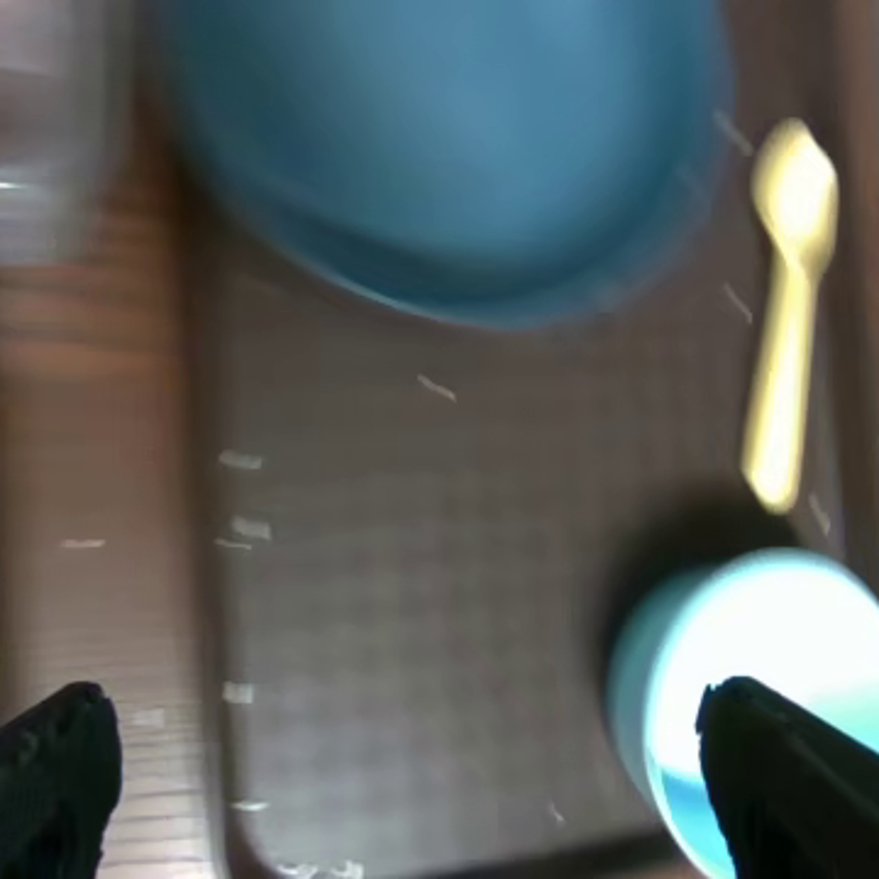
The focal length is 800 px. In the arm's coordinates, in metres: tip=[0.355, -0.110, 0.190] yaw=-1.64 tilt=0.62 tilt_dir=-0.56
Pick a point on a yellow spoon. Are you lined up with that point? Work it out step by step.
Yellow spoon: at (797, 174)
Spot straight below the gripper: (225, 579)
Gap right in the image ≈ 0.247 m
Gap up in the image ≈ 0.177 m
Image right, in the arm's axes = (cos(yaw), sin(yaw)) = (cos(-1.64), sin(-1.64)) = (-0.069, -0.998)
Image up, in the arm's axes = (-sin(yaw), cos(yaw)) = (0.998, -0.069)
Move = gap right * image right + gap up * image up = 0.247 * (-0.069, -0.998) + 0.177 * (0.998, -0.069) = (0.160, -0.259) m
Target = tip + move = (0.355, -0.110) + (0.160, -0.259) = (0.515, -0.369) m
Length of the move = sqrt(0.160^2 + (-0.259)^2) = 0.304 m
Lined up (within 0.02 m)? 0.304 >= 0.02, so no
